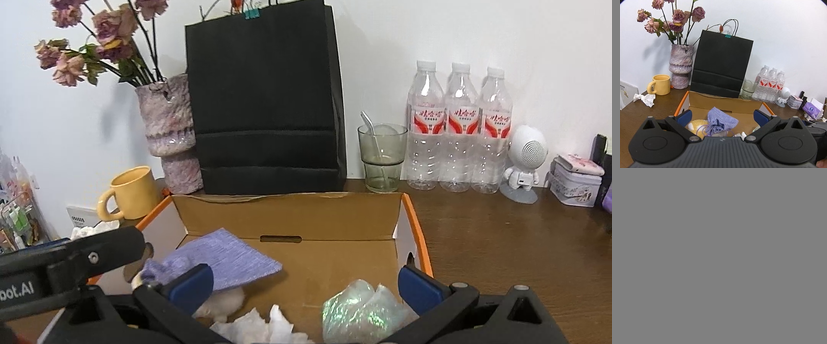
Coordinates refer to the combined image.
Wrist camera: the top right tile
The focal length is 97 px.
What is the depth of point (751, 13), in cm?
43.5
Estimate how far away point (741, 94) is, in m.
0.575
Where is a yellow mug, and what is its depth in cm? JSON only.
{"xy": [661, 84], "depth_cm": 37.8}
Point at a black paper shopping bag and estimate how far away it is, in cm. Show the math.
Location: (722, 64)
Edge pixels: (695, 59), (746, 71)
Apparent size = sqrt((746 - 695)^2 + (71 - 59)^2) = 52 px
Actual size ≈ 24.9 cm
Depth = focal length * actual size / apparent size = 97 * 24.9 / 52 = 46.4 cm
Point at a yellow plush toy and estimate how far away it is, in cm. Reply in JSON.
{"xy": [697, 124], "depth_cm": 22.6}
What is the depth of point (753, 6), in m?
0.413
